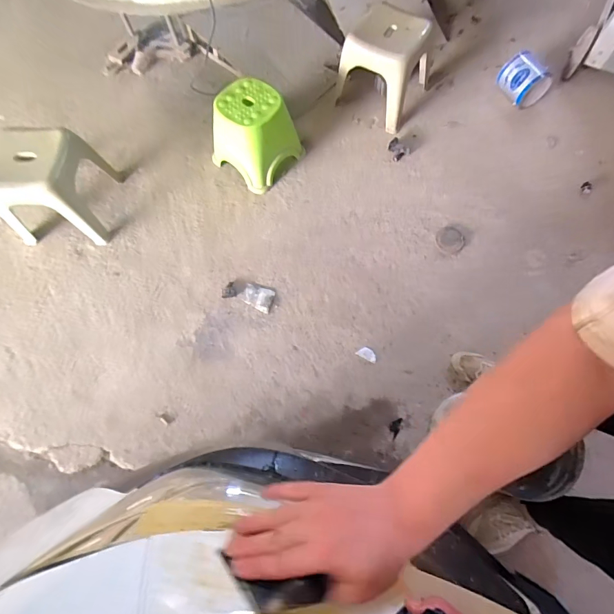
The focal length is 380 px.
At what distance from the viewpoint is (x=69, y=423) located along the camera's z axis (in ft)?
4.217

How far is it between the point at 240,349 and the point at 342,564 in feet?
3.459

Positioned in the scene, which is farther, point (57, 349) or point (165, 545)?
point (57, 349)

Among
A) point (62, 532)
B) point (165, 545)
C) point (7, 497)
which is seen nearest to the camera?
point (165, 545)

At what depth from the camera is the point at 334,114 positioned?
67.52 inches

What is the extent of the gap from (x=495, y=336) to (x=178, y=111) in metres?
1.674

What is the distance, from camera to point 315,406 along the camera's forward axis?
127.8 centimetres

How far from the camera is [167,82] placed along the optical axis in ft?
5.890

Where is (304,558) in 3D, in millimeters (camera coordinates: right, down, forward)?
(-2, 222, 344)

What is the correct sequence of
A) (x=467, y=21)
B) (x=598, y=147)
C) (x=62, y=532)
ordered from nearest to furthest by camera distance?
(x=62, y=532) → (x=598, y=147) → (x=467, y=21)

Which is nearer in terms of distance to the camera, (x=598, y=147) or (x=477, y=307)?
(x=477, y=307)

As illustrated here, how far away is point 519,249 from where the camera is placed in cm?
145.5

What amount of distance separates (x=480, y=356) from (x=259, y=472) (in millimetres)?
928

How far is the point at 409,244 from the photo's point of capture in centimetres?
142.1

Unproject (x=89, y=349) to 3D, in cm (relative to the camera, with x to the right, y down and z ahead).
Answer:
(-75.8, 14.8, 136.2)

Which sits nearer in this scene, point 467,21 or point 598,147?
point 598,147

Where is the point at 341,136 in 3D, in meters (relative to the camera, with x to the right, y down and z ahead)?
(0.153, -0.755, 1.672)

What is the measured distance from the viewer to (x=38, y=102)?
1.823 meters

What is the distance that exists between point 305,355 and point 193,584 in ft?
3.288

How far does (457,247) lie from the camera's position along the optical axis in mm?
1448

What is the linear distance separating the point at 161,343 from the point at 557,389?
1266mm

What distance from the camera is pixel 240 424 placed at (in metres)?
1.277

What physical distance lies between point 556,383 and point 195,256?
1.337 m
